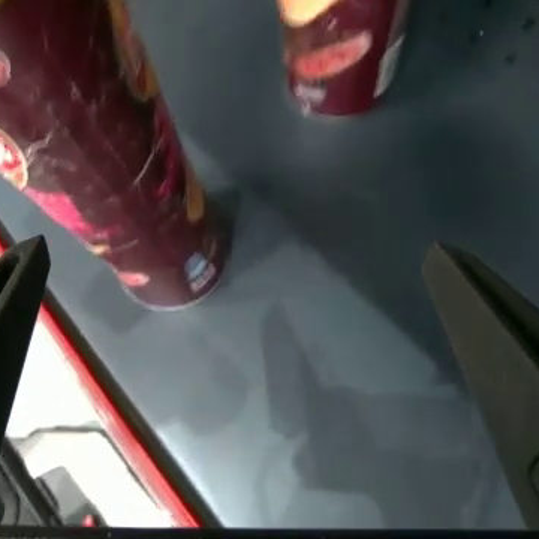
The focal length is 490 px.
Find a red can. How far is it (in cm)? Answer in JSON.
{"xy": [343, 32], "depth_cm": 23.9}
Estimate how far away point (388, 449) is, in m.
0.239
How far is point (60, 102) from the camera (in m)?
0.117
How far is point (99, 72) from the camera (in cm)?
12.0
